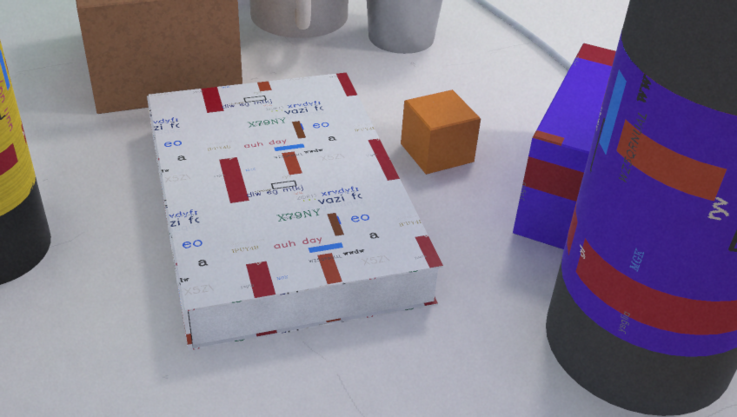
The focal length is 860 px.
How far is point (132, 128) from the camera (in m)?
0.522
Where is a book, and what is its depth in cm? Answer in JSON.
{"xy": [284, 210], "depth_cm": 42.8}
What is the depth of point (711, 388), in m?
0.370
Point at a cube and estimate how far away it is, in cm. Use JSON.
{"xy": [440, 131], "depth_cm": 48.2}
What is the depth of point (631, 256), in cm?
33.1
